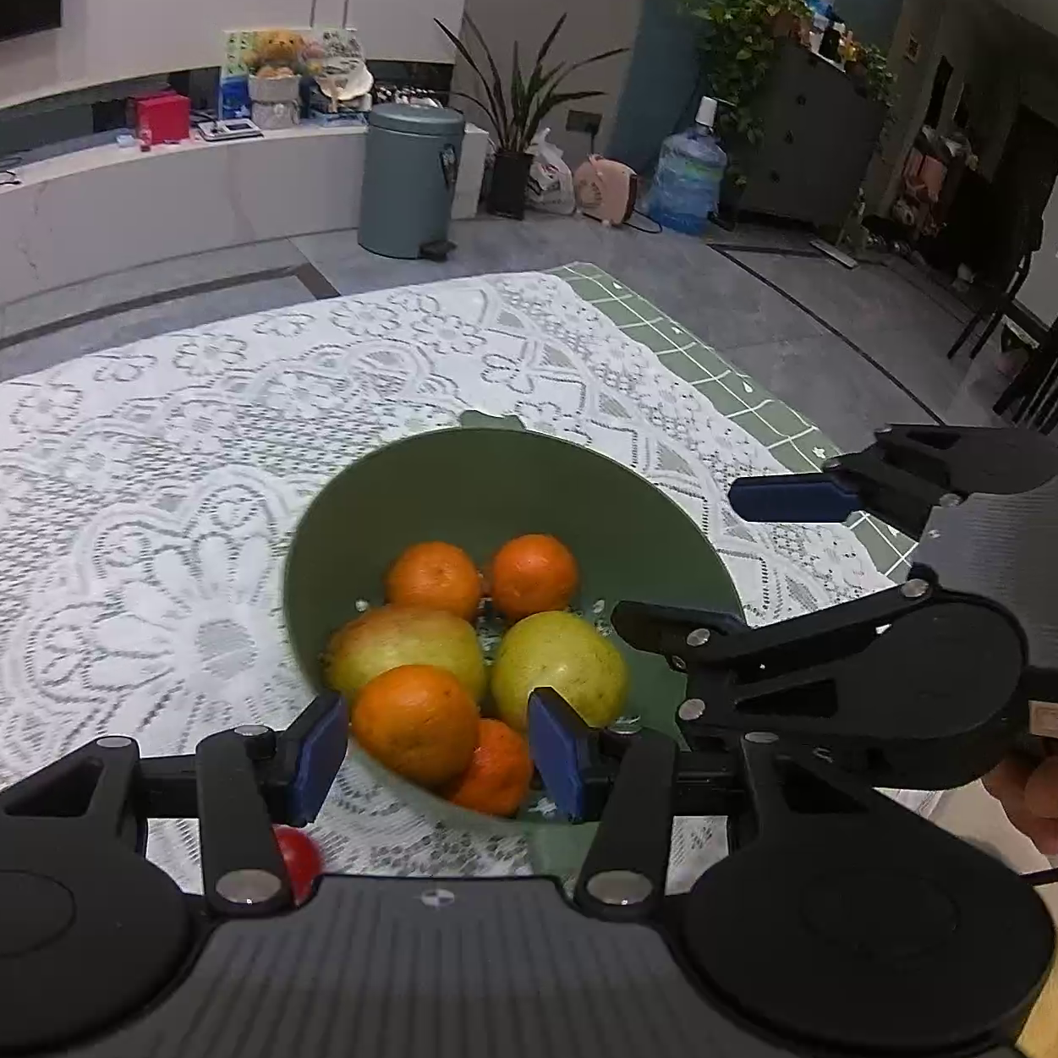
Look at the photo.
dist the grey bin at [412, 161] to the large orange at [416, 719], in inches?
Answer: 61.0 in
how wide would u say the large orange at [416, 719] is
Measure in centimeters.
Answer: 4.5 cm
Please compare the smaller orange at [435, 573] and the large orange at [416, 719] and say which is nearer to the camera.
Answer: The large orange
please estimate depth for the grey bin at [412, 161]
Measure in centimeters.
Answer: 136.1 cm
